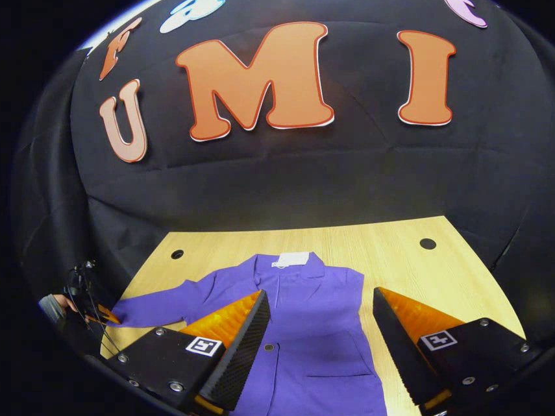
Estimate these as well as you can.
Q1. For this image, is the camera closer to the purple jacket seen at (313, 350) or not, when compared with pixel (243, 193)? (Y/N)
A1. Y

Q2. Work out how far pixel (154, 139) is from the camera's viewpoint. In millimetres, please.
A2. 510 millimetres

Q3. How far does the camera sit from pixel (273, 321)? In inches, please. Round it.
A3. 15 inches

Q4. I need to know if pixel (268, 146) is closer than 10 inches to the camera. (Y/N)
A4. N

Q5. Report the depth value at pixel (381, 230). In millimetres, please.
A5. 622 millimetres

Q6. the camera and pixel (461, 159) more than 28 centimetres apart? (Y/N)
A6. Y

